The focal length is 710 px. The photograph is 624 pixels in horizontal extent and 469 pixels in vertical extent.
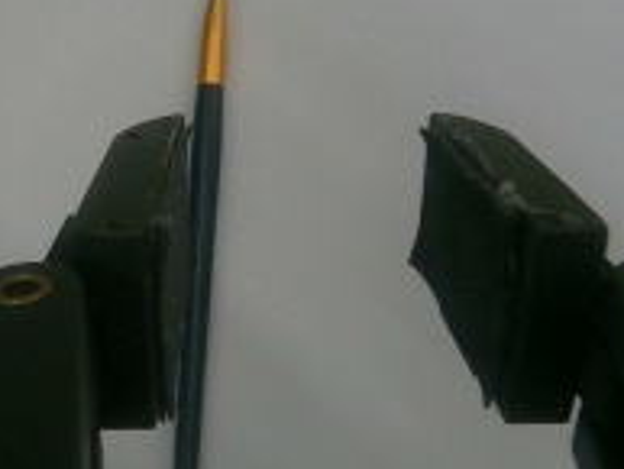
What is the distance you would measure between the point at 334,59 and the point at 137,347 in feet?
0.478

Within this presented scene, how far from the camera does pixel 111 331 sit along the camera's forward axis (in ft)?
0.244

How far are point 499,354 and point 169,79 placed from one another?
5.49 inches

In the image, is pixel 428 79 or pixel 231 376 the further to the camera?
pixel 428 79

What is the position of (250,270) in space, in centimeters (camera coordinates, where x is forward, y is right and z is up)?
(17.8, -1.6, -0.9)

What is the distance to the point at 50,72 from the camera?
19.1 cm

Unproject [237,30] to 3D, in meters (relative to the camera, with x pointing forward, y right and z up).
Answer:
(0.203, -0.022, 0.060)

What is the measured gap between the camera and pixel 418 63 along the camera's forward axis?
0.675ft

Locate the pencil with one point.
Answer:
(198, 292)

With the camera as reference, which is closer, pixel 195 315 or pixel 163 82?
pixel 195 315

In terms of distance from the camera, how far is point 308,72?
20.1cm

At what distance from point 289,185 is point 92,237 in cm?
11.6

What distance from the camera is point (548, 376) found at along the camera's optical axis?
3.31 inches

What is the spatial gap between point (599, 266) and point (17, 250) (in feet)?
0.461

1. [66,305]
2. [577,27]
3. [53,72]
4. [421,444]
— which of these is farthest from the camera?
[577,27]

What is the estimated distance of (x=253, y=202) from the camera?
7.28 inches

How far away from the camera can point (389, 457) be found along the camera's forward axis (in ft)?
0.548

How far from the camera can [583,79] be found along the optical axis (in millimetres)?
210
